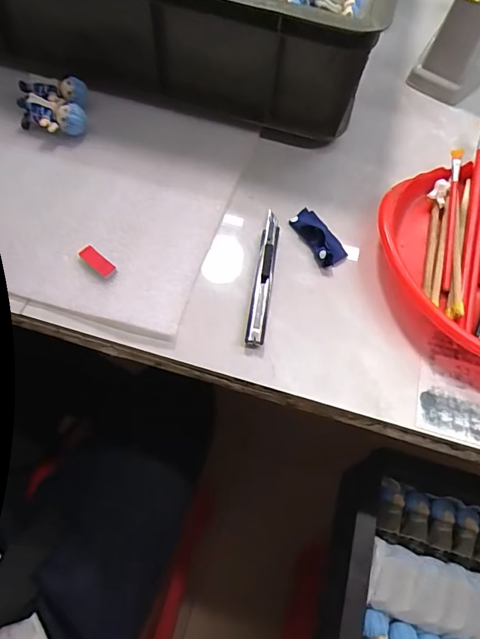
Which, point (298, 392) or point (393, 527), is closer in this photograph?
point (298, 392)

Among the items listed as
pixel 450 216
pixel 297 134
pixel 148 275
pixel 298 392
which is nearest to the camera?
pixel 298 392

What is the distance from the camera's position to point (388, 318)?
368 millimetres

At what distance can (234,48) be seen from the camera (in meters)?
0.41

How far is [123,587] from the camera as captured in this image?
0.40m

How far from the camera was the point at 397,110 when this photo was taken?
19.61 inches

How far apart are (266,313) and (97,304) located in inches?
5.41

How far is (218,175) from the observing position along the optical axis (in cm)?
43.0

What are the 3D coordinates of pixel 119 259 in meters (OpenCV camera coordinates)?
(-0.105, -0.052, 0.370)

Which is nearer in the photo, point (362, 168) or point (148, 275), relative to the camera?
point (148, 275)

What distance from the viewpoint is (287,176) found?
0.44m

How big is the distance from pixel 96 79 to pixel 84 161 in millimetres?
110

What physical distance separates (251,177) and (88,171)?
6.35 inches

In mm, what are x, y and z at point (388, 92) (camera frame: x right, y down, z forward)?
(176, -270, 506)

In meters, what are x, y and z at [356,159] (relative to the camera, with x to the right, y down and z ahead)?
(0.123, -0.169, 0.451)

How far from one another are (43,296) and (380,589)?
0.41 m

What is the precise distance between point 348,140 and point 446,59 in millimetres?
161

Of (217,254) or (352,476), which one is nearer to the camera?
(217,254)

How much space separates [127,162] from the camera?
1.408 ft

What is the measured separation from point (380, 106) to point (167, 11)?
0.25m

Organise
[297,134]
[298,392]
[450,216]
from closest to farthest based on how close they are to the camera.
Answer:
1. [298,392]
2. [450,216]
3. [297,134]

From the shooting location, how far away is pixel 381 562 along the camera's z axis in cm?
42.9

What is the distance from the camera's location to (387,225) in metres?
0.40
